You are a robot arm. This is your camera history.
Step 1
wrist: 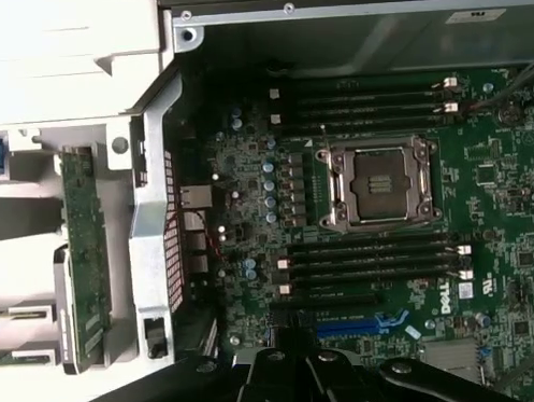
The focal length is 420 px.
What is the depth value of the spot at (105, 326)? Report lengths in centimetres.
34.2
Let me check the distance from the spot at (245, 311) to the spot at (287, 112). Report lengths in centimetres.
16.9
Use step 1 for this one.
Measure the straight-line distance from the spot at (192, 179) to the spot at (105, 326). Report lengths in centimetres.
13.9
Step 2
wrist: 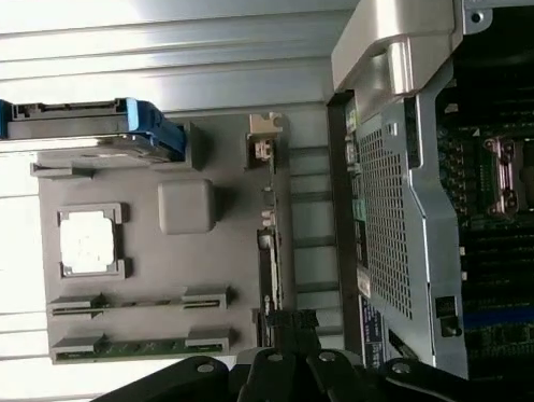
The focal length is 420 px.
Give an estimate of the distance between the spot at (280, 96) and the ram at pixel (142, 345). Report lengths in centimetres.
24.4
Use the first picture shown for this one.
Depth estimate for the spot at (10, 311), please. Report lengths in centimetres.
34.2
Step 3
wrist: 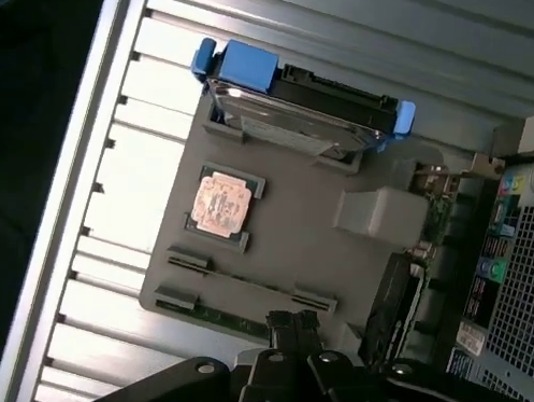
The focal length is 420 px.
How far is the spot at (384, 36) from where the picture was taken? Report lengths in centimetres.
37.2
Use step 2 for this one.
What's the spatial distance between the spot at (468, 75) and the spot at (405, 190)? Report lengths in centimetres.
19.0
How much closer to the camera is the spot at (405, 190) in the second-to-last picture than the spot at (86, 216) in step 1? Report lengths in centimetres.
8.9
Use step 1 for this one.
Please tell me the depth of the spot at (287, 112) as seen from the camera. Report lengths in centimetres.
35.1
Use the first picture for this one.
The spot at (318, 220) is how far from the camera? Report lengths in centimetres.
35.6
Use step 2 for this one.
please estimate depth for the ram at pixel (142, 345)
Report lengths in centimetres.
35.8
